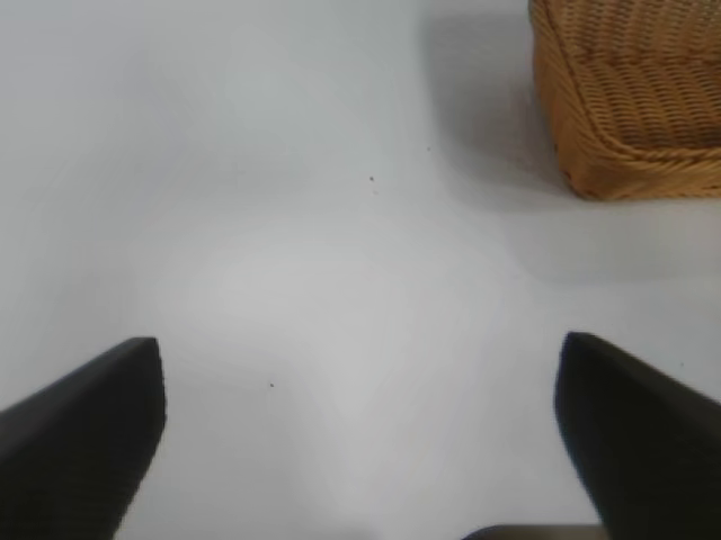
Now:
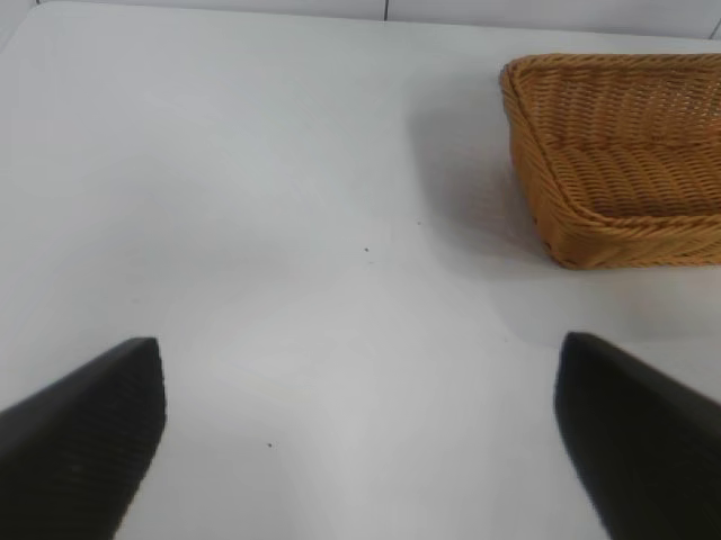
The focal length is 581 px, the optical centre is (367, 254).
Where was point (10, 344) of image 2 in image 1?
out of view
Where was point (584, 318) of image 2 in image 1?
[601, 254]
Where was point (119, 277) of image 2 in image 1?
[108, 205]
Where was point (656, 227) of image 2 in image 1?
[691, 161]
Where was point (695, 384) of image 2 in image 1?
[713, 324]
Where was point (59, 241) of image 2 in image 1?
[41, 164]
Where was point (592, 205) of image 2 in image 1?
[620, 134]
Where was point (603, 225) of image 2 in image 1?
[632, 159]
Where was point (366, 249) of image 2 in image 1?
[371, 176]
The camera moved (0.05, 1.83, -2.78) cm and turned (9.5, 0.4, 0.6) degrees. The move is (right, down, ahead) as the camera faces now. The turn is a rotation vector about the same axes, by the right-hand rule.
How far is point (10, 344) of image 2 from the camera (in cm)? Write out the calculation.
Match in image 1: out of view, so can't triangulate
Depth by eye ≈ 38.8 cm
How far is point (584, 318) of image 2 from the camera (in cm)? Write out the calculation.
Match in image 1: (601, 254)
Lens distortion: small
Without the rotation = (601, 254) rotated by (-9.5, -0.4, -0.6) degrees = (600, 349)
Disparity in y = 349 - 318 = 31 px
Pixels from centre = 349 - 254 = 95 px
Depth = (focal length · move down - pixels from centre · move ahead) / disparity = (581 · 1.83 - 95 · (-2.78)) / 31 = (1063.23 - (-264.1)) / 31 = 1327.33 / 31 = 42.8 cm
